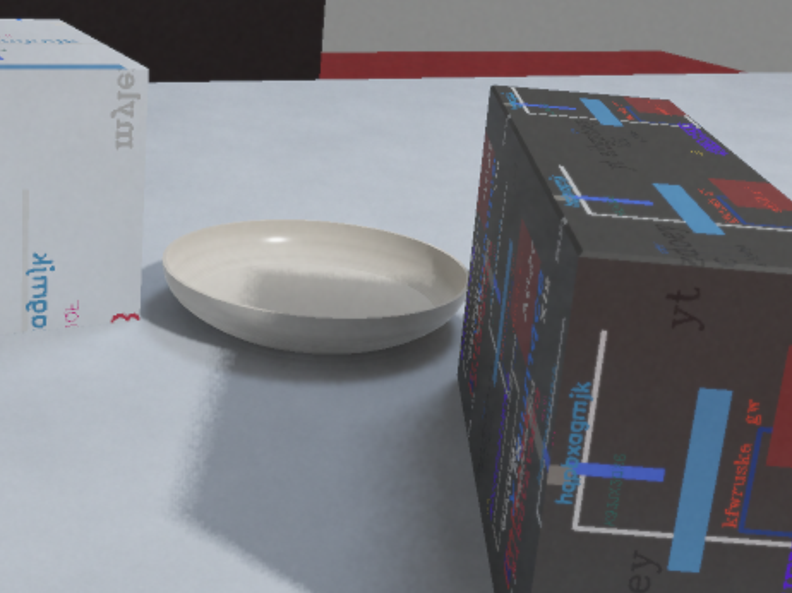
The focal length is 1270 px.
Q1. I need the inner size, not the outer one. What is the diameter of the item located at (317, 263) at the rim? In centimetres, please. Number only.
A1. 9.8

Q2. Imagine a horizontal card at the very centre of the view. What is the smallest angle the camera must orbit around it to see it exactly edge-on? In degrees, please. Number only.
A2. 19

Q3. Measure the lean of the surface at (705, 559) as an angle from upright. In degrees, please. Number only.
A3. 0

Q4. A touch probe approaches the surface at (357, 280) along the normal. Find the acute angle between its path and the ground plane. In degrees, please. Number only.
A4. 90

